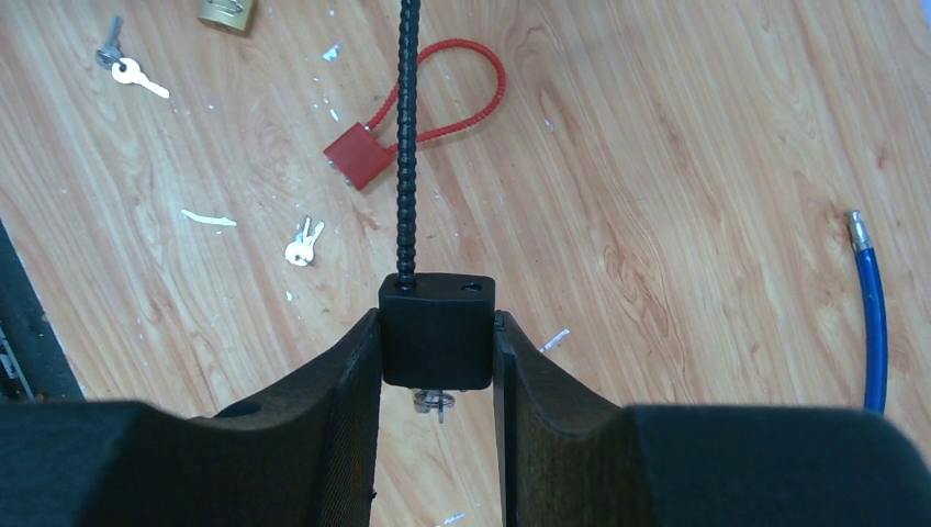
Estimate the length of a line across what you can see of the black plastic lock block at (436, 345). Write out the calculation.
Physical size ≈ 3.4 cm
Opposite edges: (436, 273), (436, 389)
Size in pixels = 389 − 273 = 116 px
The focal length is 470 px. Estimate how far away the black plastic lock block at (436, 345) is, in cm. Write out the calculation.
Distance = focal length × physical size / size in pixels = 470 × 3.4 / 116 = 13.8 cm
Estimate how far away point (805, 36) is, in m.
0.381
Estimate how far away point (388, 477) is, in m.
0.323
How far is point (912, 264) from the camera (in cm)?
39.4
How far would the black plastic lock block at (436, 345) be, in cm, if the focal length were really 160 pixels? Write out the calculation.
Distance = focal length × physical size / size in pixels = 160 × 3.4 / 116 = 4.7 cm
